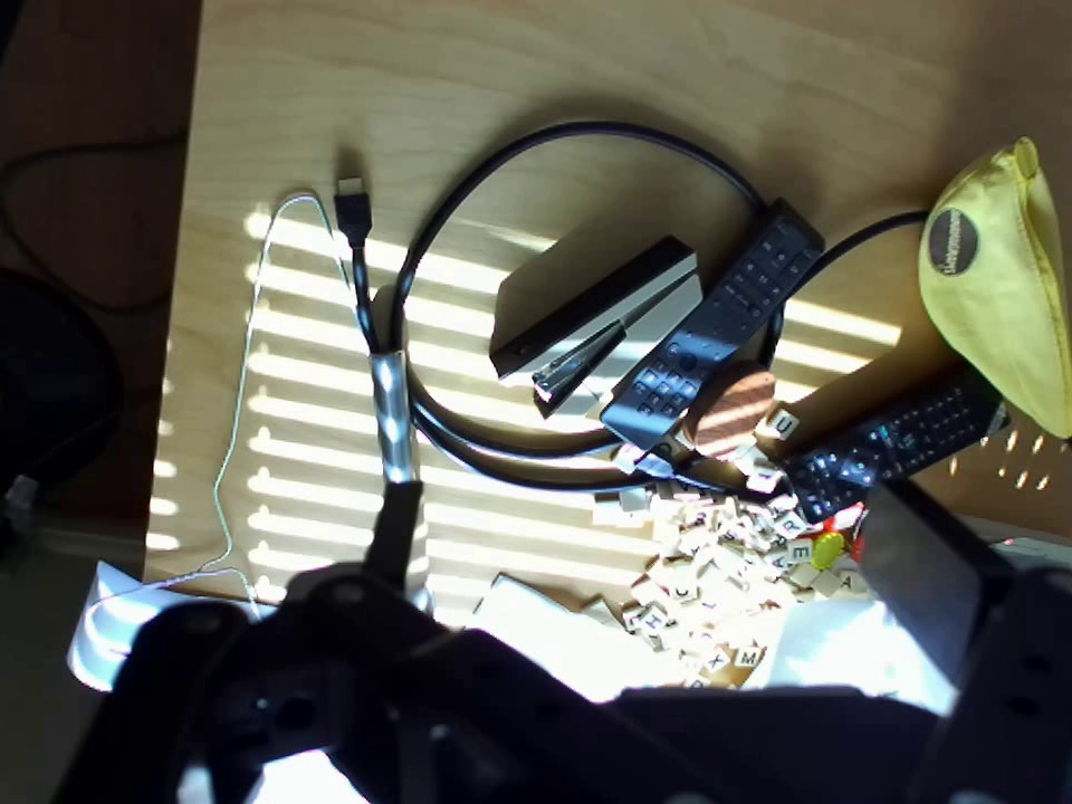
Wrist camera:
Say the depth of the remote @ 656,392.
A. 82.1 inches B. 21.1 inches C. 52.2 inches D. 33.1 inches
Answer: B.
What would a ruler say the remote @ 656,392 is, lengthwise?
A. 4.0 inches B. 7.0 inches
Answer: B.
